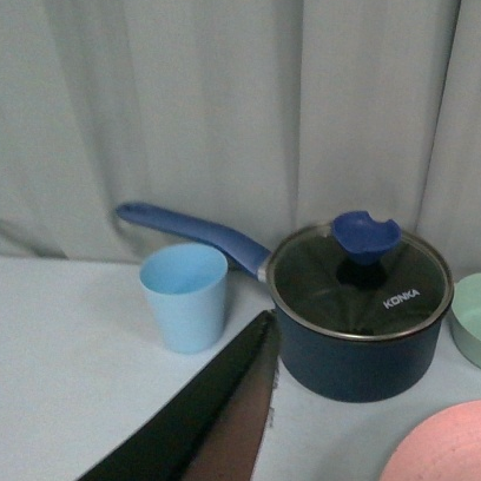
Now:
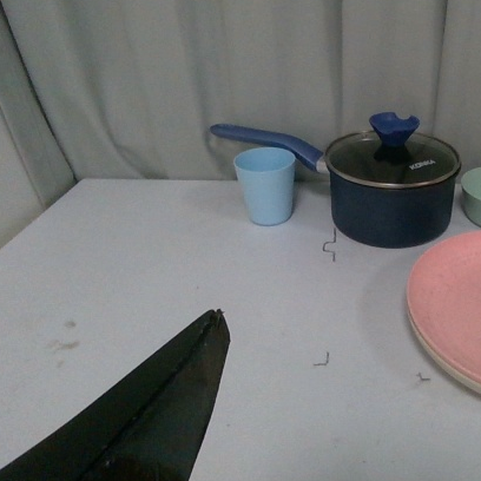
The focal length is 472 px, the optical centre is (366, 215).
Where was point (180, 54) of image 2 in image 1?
[69, 112]
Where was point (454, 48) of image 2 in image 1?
[454, 131]
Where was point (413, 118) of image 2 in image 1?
[391, 224]
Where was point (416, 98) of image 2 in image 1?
[398, 186]
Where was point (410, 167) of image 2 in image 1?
[385, 305]
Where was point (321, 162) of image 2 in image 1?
[264, 270]
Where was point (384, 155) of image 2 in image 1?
[350, 274]
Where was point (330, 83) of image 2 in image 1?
[283, 160]
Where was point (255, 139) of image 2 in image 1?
[175, 230]
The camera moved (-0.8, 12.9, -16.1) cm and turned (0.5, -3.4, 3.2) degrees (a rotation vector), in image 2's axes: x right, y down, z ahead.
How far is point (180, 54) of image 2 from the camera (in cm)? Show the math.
In image 1: (69, 112)
Lens distortion: small
Corrected for the turn = (69, 112) rotated by (-0.5, 3.4, -3.2) degrees = (102, 135)
Shift in y = 135 - 54 = 81 px
Pixels from centre = 135 - 215 = -80 px
Depth = (focal length * move down - pixels from centre * move ahead) / shift = (472 * 12.9 - (-80) * (-16.1)) / 81 = (6088.8 - 1288) / 81 = 4800.8 / 81 = 59.3 cm
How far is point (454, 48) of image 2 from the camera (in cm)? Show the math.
In image 1: (454, 131)
Lens distortion: small
Corrected for the turn = (454, 131) rotated by (-0.5, 3.4, -3.2) degrees = (478, 129)
Shift in y = 129 - 48 = 81 px
Pixels from centre = 129 - 215 = -86 px
Depth = (focal length * move down - pixels from centre * move ahead) / shift = (472 * 12.9 - (-86) * (-16.1)) / 81 = (6088.8 - 1384.6) / 81 = 4704.2 / 81 = 58.1 cm
